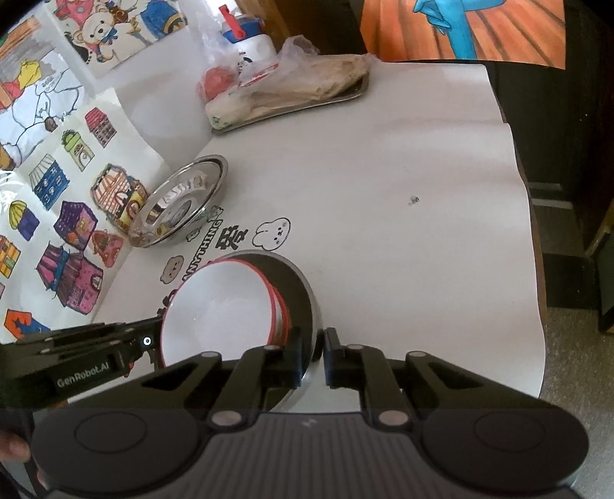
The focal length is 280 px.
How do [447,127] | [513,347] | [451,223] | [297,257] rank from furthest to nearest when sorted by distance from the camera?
[447,127]
[297,257]
[451,223]
[513,347]

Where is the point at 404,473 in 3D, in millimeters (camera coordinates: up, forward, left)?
(-36, 38, -16)

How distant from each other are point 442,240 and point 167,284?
0.289m

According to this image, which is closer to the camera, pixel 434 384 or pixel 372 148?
pixel 434 384

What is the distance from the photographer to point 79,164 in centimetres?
28.6

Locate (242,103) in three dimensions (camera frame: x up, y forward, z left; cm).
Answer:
(28.6, 43.0, 11.8)

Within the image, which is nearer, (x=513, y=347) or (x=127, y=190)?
(x=513, y=347)

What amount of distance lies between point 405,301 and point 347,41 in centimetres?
78.8

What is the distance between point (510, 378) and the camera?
0.134m

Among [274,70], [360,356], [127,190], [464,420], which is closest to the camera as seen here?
[464,420]

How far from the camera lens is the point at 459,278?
18.6cm

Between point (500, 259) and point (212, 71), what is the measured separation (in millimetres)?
539

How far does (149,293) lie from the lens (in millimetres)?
306

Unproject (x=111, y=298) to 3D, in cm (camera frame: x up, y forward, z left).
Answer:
(-4.5, 33.8, 28.7)

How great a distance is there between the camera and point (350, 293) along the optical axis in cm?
21.4

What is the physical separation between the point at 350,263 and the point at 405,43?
735 millimetres

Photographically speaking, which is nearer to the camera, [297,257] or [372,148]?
[297,257]

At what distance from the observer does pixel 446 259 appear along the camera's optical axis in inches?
7.79

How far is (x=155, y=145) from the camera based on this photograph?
1.322ft

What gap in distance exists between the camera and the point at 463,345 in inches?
6.33

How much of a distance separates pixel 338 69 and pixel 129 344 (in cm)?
45.0

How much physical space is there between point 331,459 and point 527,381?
15.9 cm

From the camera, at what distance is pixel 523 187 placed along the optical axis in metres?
0.198
